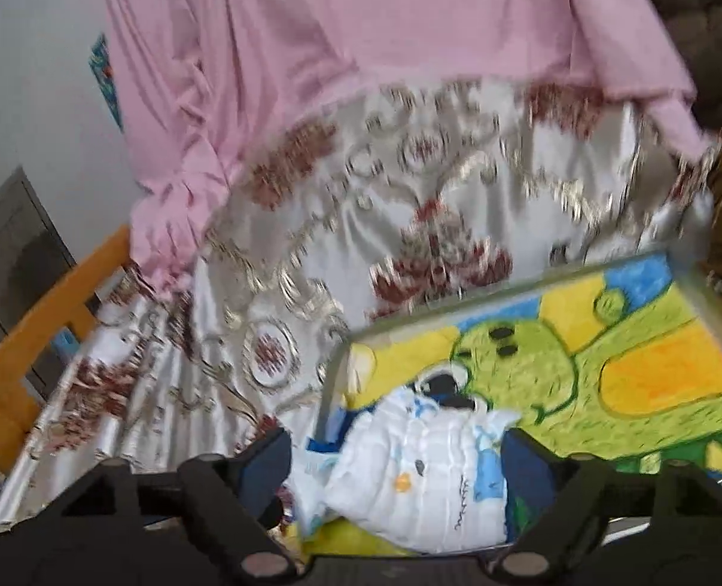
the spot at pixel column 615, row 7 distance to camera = 42 cm
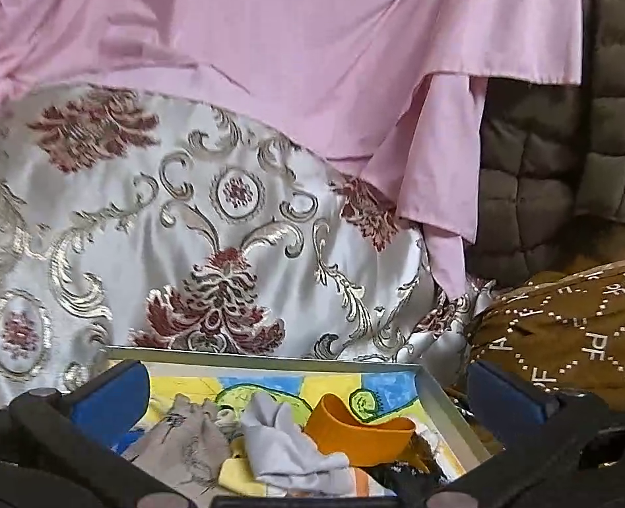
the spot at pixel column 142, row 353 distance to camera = 44 cm
